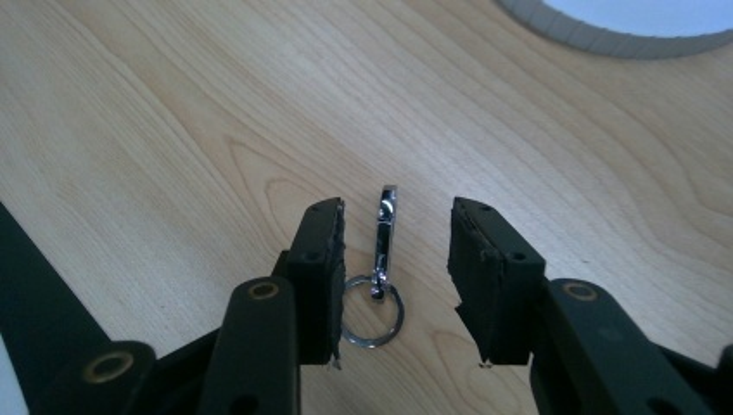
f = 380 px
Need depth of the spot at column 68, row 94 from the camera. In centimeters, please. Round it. About 19 centimetres
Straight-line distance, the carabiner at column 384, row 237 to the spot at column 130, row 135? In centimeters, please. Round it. About 14 centimetres
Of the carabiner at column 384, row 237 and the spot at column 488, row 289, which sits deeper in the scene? The carabiner at column 384, row 237
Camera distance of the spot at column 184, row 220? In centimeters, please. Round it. About 17 centimetres
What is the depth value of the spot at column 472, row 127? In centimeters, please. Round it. About 17 centimetres
